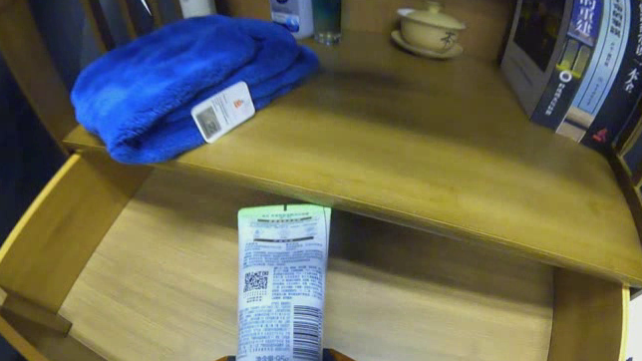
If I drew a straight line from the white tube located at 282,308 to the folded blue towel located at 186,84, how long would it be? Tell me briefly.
About 182 mm, straight-line.
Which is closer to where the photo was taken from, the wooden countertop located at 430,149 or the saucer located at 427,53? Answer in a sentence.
The wooden countertop sits closer.
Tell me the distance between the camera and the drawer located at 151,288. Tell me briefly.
Depth: 296 mm.
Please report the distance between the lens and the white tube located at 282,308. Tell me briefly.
Approximately 126 mm.
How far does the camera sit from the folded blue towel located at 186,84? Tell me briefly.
About 209 mm from the camera.
